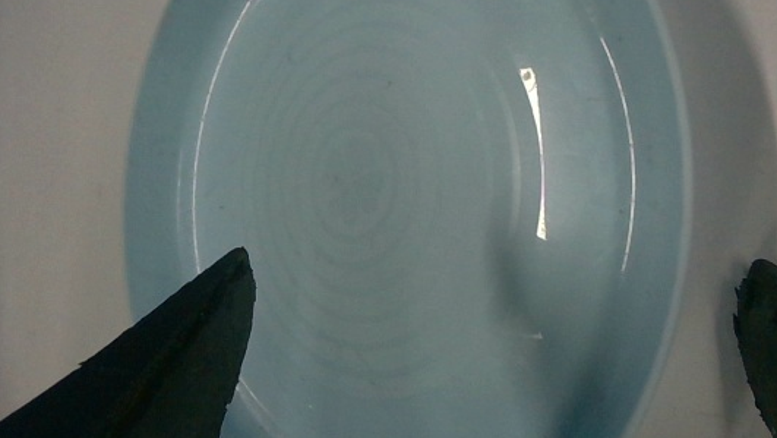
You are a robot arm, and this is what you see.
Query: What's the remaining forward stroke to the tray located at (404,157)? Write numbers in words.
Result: Fifty-one millimetres
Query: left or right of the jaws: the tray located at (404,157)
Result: Left
